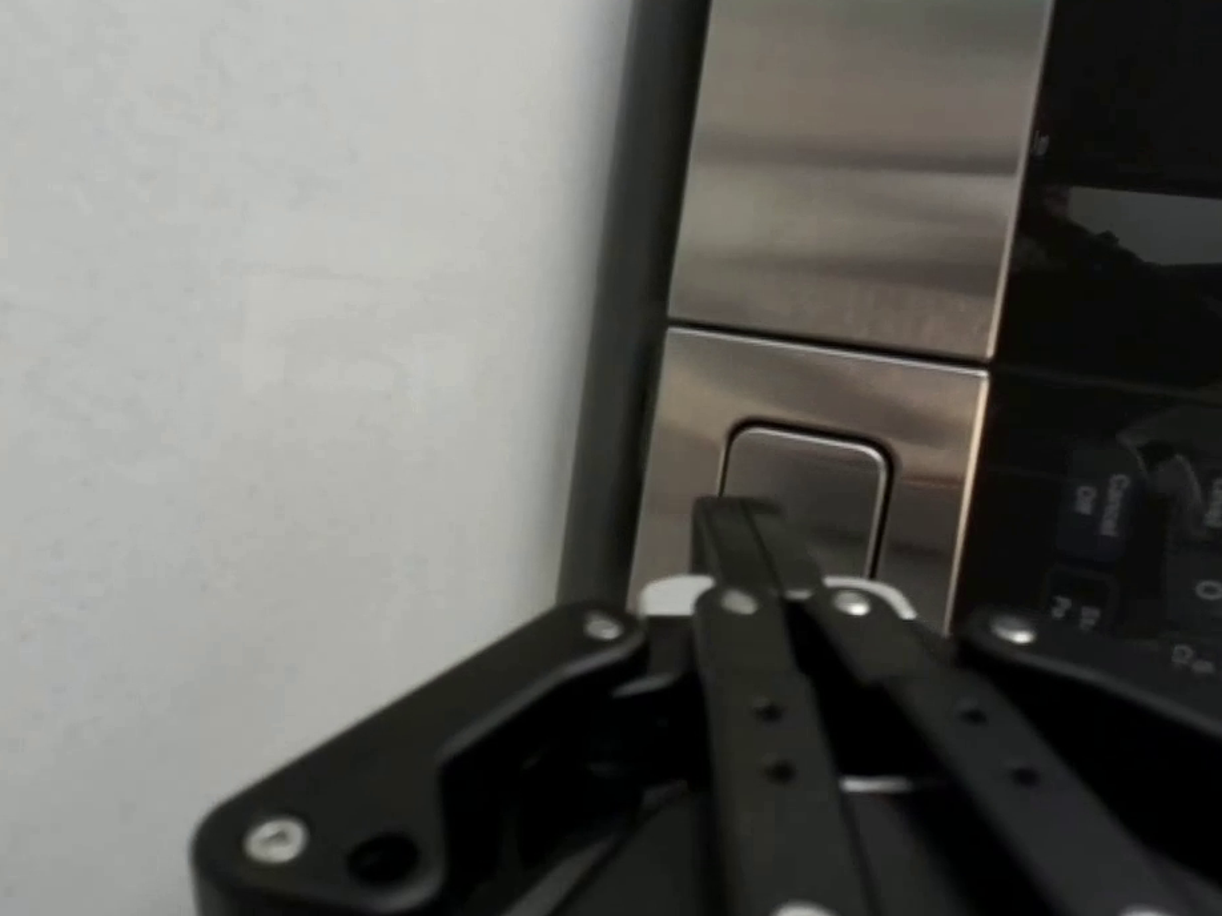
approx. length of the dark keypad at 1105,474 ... 21 mm
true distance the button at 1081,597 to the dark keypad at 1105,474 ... 23 mm
